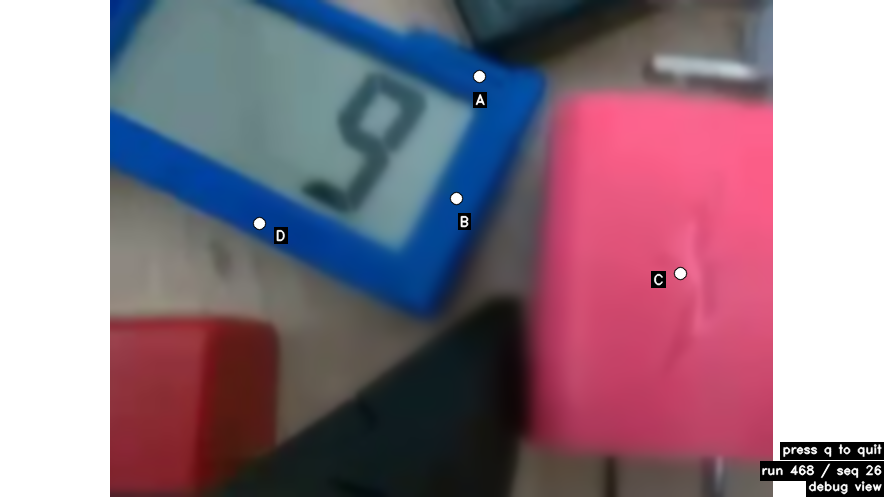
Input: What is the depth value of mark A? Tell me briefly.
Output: That's 0.109 m.
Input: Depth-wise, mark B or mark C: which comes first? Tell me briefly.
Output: Mark C.
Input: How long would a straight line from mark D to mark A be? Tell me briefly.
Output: I get 0.034 m.
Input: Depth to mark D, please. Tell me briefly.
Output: Looks like 0.110 m.
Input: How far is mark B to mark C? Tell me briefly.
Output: It comes to 0.035 m.
